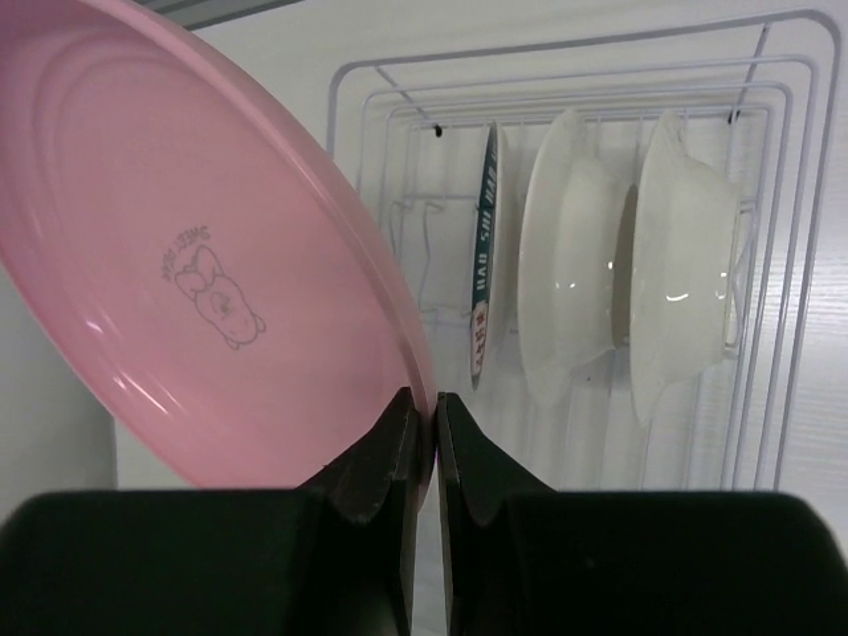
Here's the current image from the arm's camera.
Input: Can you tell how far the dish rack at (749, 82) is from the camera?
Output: 359 millimetres
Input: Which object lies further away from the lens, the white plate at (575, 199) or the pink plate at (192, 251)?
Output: the white plate
